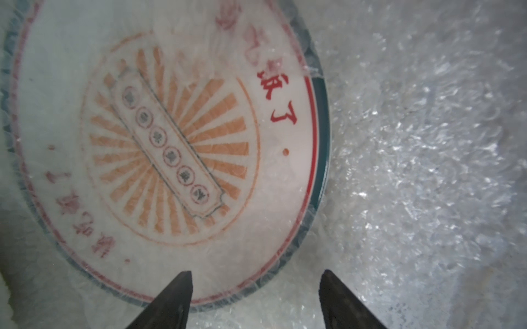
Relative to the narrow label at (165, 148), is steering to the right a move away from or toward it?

away from

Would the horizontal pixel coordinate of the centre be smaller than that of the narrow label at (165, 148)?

no

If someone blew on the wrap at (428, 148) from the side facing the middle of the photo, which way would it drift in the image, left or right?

right

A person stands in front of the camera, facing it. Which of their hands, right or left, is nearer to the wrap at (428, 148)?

left

